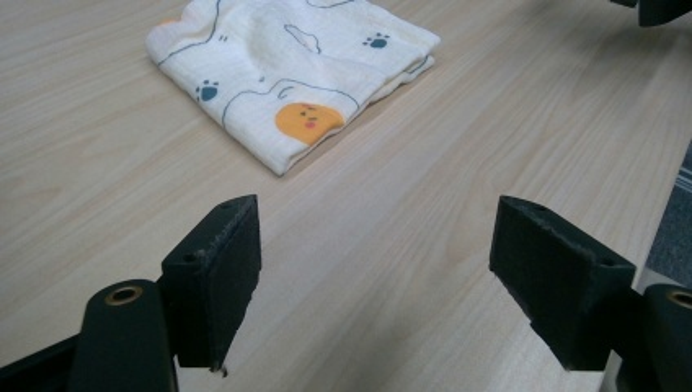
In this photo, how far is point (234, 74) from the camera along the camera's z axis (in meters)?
0.22

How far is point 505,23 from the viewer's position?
28.7 cm

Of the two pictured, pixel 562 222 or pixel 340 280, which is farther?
pixel 340 280

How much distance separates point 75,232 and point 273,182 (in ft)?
0.31

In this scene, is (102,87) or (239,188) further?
(102,87)

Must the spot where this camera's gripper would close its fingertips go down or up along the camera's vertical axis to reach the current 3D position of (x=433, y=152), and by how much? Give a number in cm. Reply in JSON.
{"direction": "up", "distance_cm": 3.2}

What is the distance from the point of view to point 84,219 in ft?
0.55

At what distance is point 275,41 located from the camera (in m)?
0.22

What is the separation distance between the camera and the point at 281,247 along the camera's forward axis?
16.3cm

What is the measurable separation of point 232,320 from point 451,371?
0.10 meters

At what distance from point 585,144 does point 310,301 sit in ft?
0.60

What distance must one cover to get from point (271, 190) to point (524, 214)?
127 millimetres

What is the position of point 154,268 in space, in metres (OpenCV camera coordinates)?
(-0.085, 0.032, 0.155)

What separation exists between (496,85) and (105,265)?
24.8 cm

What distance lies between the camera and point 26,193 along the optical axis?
0.577 ft

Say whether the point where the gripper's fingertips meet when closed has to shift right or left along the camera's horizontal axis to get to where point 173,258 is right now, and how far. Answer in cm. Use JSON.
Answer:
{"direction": "left", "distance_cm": 4.2}

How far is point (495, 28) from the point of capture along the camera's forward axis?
281 millimetres

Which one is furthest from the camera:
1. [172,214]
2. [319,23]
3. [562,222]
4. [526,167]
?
[319,23]

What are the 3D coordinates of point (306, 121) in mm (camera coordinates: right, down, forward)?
(-22, -41, 195)

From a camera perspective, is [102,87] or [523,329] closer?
[523,329]

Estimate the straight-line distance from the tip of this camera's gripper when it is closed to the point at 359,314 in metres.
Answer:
0.05

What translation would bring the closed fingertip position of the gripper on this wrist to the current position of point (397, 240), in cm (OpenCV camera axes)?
(1.5, 1.4, 5.4)

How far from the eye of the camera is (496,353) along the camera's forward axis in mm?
140

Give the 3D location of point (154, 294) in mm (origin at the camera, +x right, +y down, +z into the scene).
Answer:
(-35, 18, 65)

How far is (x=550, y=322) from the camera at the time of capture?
0.249ft

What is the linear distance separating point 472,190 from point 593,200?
6.4 centimetres

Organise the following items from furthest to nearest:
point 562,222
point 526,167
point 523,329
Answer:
point 526,167 > point 523,329 > point 562,222
